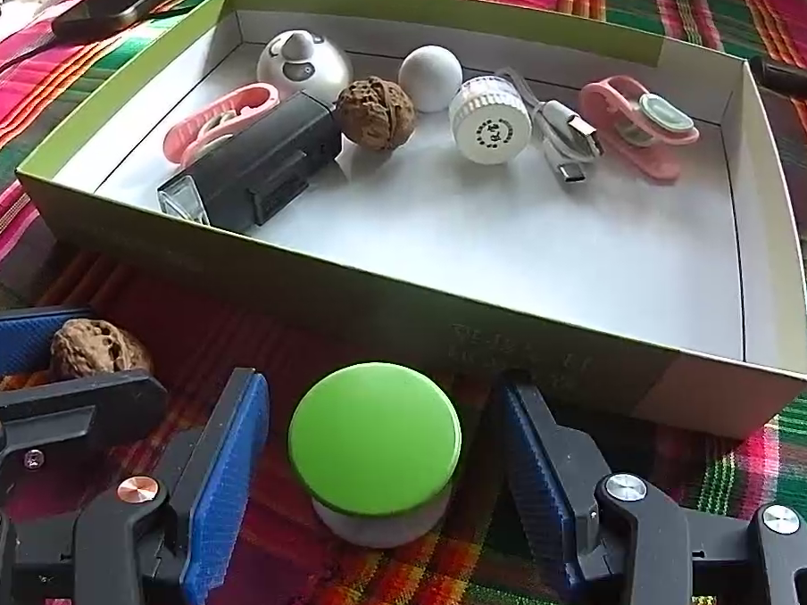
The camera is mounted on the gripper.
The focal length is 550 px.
Check whether the width of the green cap @ (376,436) is under 1.7 inches. (yes/no)
Answer: Yes.
Please report the distance between the lens and the green cap @ (376,436). In inches, please. Round it.
Answer: Approximately 4 inches.
